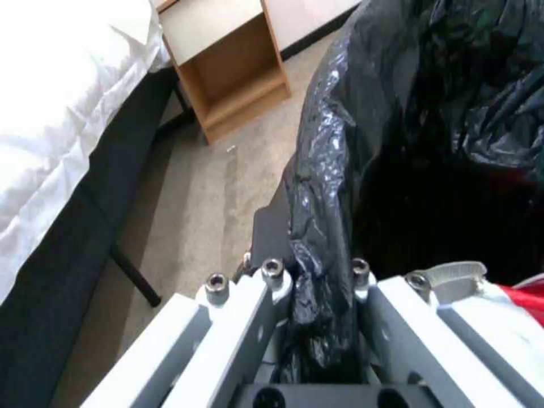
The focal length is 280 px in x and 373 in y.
Judging from the image, how far is pixel (192, 48) from pixel (192, 85) in cm? Number only.
15.4
How far is pixel (192, 48) beyond pixel (13, 172) as seen from the camera in cm? Number only.
68.7
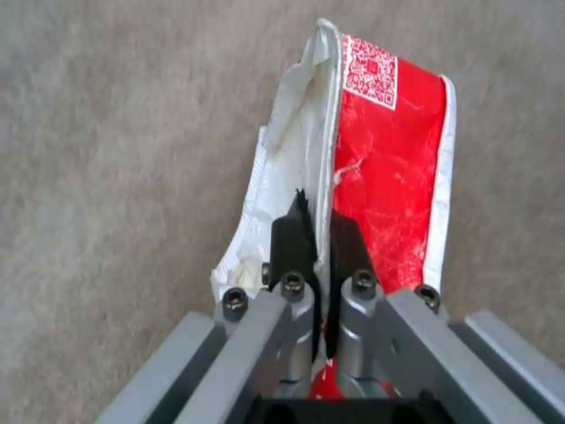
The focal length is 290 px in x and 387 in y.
Judging from the image, how far is pixel (167, 202) from pixel (79, 407) in cm? Number only.
8.8
How far is pixel (82, 102) beyond pixel (25, 292) as seen from the camera in cm? Number only.
3.8
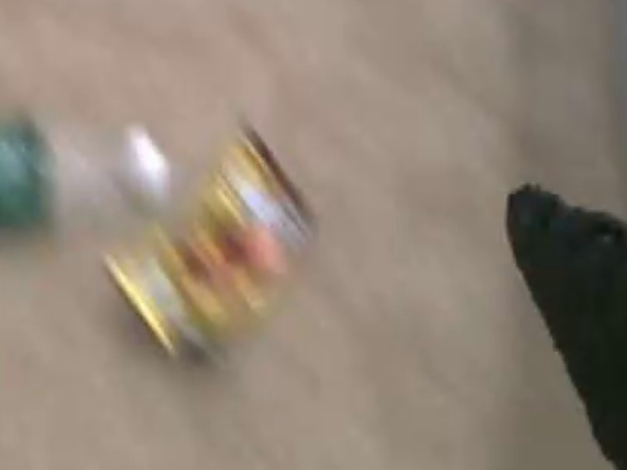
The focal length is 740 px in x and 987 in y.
Judging from the image, how far is pixel (44, 64) from pixel (535, 216) in cm? Number only.
60.0
How far is pixel (44, 64) beyond pixel (535, 216) as seen from the camera in cm? Number only.
51.8
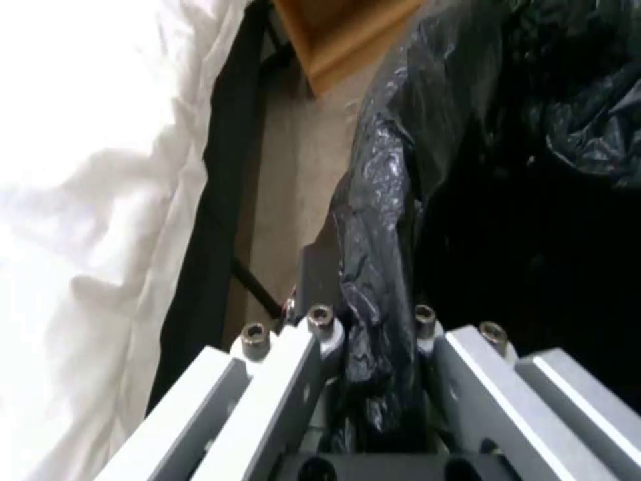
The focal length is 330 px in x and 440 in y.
Judging from the image, how far is pixel (86, 179) from pixel (443, 80) in cm? Number only.
31.6
How far is pixel (211, 240) beyond pixel (119, 403) as seen from the camera in cm? Number only.
27.2
